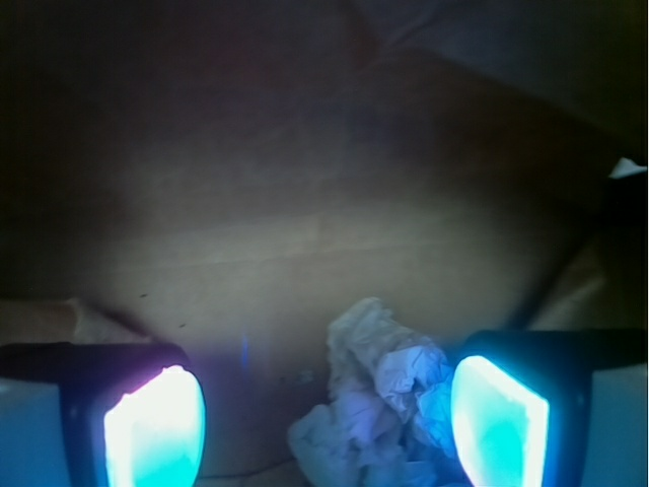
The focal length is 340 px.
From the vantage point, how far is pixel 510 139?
0.305 feet

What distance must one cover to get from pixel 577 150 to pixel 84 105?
14.7 centimetres

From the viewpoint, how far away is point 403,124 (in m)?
0.096

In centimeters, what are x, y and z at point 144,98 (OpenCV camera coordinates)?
(-4.8, -4.4, 9.6)

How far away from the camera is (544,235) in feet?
0.312

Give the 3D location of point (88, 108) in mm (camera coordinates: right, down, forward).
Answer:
(-66, -42, 96)

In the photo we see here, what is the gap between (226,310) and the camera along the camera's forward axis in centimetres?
9.3

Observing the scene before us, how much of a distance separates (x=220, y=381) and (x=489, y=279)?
8.1cm

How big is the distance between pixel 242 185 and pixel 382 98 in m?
0.047

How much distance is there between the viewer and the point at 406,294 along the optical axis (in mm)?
95

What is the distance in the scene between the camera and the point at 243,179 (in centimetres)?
9.7

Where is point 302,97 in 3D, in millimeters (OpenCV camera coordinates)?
(-2, -44, 96)

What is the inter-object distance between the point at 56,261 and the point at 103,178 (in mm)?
28

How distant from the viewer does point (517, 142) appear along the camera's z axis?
0.305 feet

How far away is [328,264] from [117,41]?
9.0 cm

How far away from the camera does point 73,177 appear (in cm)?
9.5

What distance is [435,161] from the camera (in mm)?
96

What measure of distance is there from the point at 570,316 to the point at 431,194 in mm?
54
